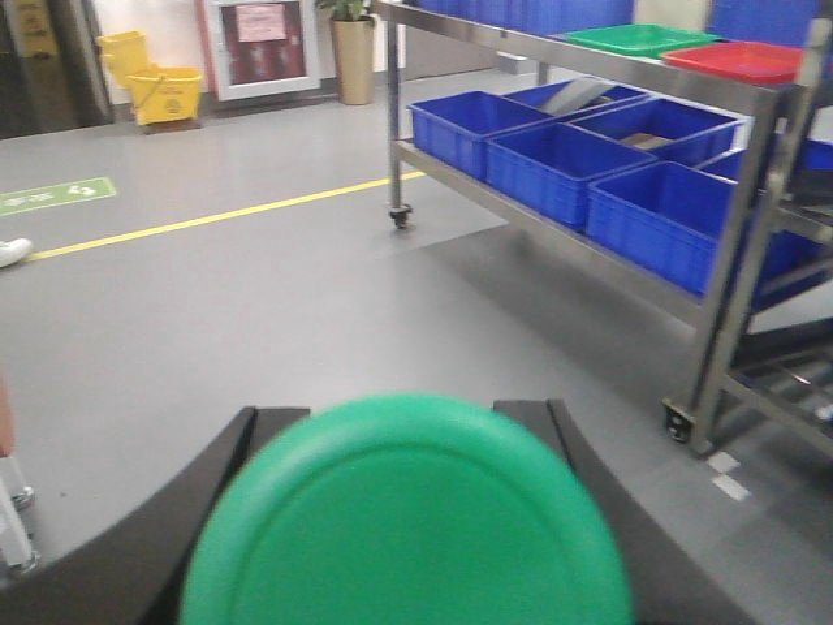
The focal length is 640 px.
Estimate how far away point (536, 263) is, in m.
2.40
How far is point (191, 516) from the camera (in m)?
0.09
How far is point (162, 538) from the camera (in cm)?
8.1
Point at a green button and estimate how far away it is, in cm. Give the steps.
Position in the image: (406, 521)
Edges: (215, 509), (596, 509)
Apparent size = 596 − 215 = 381 px
Actual size ≈ 4.5 cm
Depth = focal length × actual size / apparent size = 640 × 4.5 / 381 = 7.6 cm
